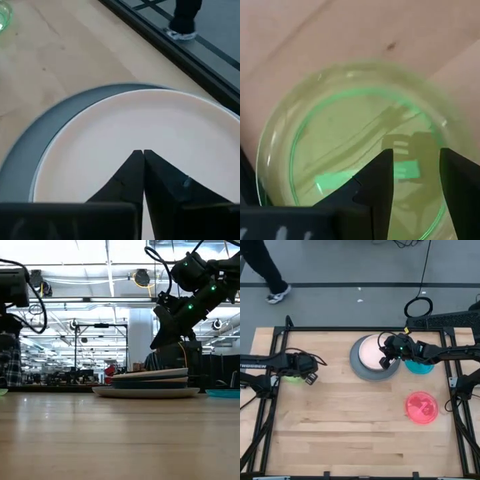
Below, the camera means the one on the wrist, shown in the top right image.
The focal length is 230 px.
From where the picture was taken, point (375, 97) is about 16.1 centimeters away.
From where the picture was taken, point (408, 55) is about 15.3 centimeters away.
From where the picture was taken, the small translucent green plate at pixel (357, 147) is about 16.5 centimeters away.
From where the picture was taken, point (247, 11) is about 20.6 centimeters away.
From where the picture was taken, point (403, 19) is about 15.5 centimeters away.
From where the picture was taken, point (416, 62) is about 15.1 centimeters away.
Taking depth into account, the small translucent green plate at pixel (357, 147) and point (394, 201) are 4.6 centimeters apart.
